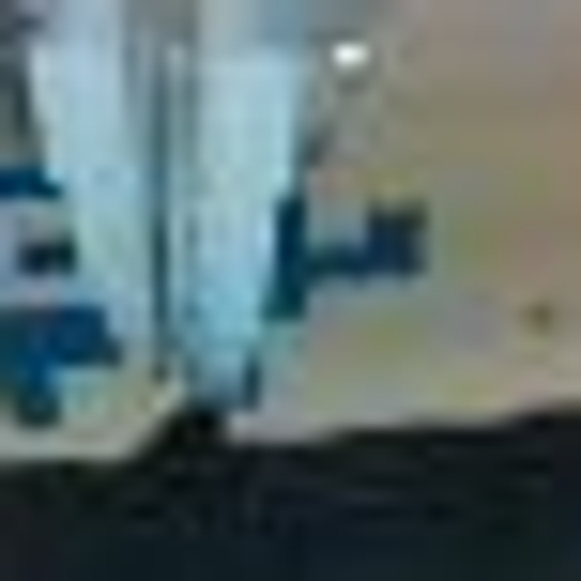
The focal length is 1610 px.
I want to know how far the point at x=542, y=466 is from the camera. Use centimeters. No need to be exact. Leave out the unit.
17
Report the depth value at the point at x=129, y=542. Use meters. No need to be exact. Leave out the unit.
0.16
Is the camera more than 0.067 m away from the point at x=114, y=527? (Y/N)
Y
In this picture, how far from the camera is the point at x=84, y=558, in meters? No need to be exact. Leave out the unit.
0.16
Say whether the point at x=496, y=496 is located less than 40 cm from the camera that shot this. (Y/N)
Y
